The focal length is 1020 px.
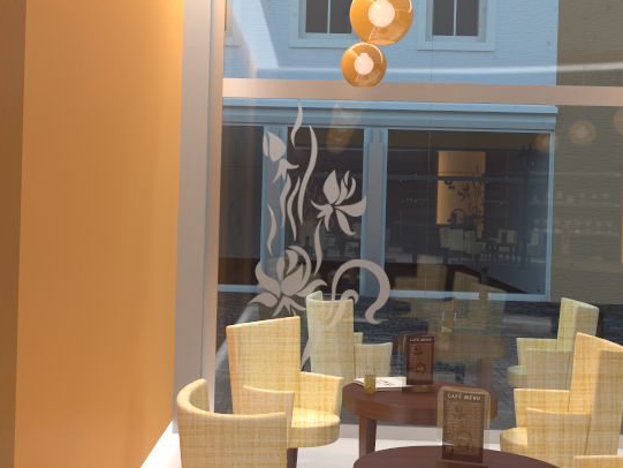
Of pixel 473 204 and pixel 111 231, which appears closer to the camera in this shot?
pixel 111 231

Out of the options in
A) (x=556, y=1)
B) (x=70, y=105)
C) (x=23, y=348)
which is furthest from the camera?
(x=556, y=1)

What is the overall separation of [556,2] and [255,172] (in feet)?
8.33

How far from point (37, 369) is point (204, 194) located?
3.81 meters

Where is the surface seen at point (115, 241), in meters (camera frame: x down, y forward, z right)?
(0.04, 5.19, -1.00)

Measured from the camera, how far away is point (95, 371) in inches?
189

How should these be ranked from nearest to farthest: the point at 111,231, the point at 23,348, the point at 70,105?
the point at 23,348 < the point at 70,105 < the point at 111,231

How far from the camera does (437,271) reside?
7591 millimetres

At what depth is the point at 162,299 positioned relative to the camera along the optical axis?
6.89 metres

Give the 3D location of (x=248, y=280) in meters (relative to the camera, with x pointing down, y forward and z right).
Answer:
(0.35, 7.60, -0.47)

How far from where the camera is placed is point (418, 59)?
7.54m

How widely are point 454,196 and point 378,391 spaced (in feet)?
7.23

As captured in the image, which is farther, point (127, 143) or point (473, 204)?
point (473, 204)

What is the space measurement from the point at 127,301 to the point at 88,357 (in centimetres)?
95

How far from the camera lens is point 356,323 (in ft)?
25.0

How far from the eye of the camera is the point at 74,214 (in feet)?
14.0

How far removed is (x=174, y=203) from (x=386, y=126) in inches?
65.4

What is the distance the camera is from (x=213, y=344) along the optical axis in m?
7.61

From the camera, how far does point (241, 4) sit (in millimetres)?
7537

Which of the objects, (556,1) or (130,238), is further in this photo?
(556,1)

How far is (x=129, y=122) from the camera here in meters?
5.46

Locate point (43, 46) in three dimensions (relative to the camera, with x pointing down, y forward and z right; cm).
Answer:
(-69, 370, -99)

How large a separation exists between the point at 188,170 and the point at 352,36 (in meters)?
1.57
